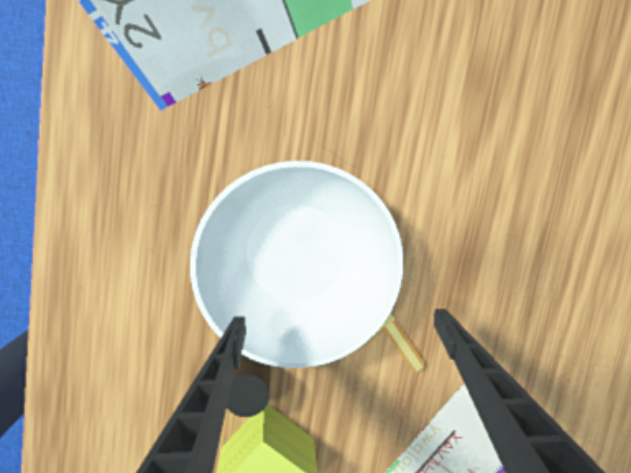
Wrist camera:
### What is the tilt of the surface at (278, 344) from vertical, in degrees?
Approximately 26 deg

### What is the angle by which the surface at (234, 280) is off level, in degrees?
Approximately 46 deg

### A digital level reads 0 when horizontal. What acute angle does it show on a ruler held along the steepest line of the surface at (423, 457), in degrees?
Approximately 0 deg

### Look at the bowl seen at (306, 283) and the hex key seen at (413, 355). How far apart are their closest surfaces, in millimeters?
Approximately 16mm

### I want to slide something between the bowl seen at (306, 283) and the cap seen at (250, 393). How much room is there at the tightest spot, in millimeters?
Approximately 11mm

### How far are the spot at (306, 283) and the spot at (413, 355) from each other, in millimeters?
Approximately 65mm

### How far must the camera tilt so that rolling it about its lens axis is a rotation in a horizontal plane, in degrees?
Approximately 11 deg

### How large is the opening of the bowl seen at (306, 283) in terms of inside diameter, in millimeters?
Approximately 83mm

